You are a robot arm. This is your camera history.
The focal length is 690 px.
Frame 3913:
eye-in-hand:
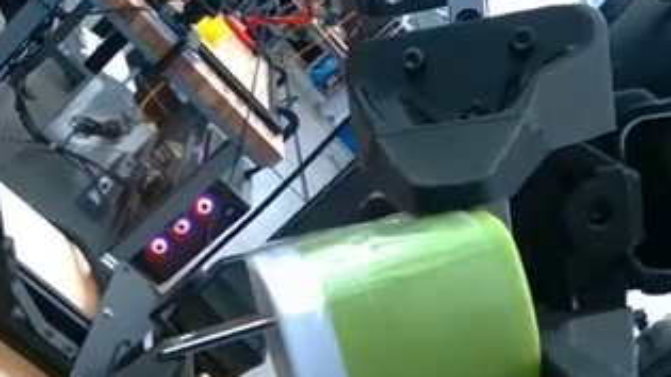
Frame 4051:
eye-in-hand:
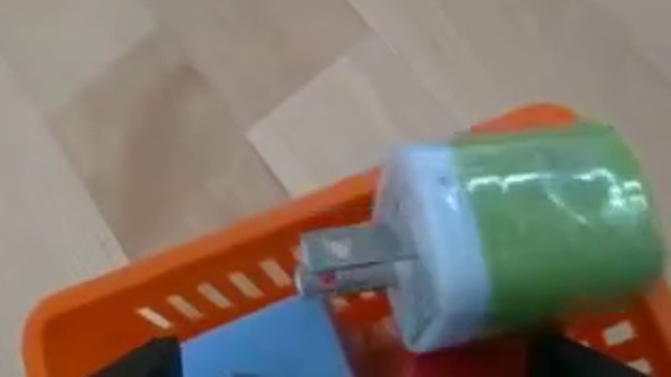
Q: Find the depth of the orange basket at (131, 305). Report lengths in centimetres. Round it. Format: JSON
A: {"estimate_cm": 13}
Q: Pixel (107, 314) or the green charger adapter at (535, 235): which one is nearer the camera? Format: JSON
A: {"estimate": "green charger adapter at (535, 235)"}
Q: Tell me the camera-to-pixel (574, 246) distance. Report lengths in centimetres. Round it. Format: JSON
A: {"estimate_cm": 10}
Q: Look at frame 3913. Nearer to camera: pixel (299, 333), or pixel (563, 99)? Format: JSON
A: {"estimate": "pixel (299, 333)"}
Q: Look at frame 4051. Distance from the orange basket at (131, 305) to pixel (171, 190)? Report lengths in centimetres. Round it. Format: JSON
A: {"estimate_cm": 7}
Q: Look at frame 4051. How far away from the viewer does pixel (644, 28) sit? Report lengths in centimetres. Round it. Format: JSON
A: {"estimate_cm": 18}
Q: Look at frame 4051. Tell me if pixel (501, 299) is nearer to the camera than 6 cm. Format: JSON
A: {"estimate": false}
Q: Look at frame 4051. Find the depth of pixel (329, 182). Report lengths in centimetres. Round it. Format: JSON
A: {"estimate_cm": 19}
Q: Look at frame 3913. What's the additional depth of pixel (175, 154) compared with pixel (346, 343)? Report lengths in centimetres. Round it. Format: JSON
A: {"estimate_cm": 258}
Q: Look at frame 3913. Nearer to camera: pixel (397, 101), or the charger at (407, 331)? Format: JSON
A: {"estimate": "charger at (407, 331)"}
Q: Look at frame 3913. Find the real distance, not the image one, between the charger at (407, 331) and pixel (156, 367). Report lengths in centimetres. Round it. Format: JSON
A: {"estimate_cm": 3}
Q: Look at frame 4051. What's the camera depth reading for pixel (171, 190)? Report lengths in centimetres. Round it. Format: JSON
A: {"estimate_cm": 20}
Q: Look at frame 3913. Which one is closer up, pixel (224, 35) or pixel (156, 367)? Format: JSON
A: {"estimate": "pixel (156, 367)"}
